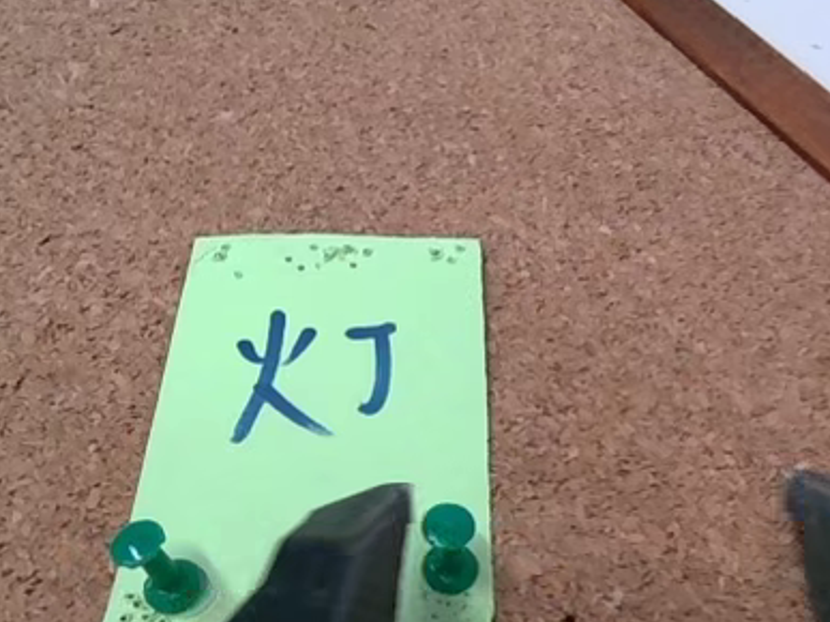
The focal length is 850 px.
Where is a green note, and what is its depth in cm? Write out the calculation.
Position in the image: (327, 354)
Edge pixels: (147, 449), (488, 443)
Size in the image = sqrt((488 - 147)^2 + (449 - 443)^2) = 341 px
Actual size ≈ 5.0 cm
Distance from the camera = focal length * actual size / size in the image = 850 * 5.0 / 341 = 12.5 cm
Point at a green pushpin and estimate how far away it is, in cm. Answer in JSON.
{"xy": [174, 588], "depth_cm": 10.8}
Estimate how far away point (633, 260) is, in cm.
14.9
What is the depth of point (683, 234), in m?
0.154
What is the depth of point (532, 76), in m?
0.179
